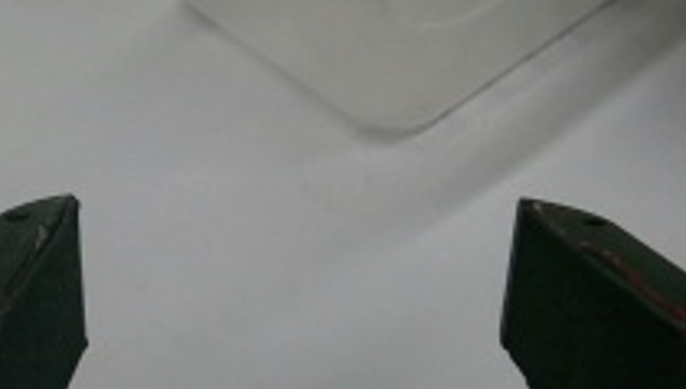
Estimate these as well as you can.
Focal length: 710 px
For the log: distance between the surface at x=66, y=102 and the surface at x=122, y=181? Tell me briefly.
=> Straight line: 5 centimeters.
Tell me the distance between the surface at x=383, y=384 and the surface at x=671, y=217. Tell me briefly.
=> 11 centimeters
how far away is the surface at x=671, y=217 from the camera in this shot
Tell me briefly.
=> It's 24 centimeters away.
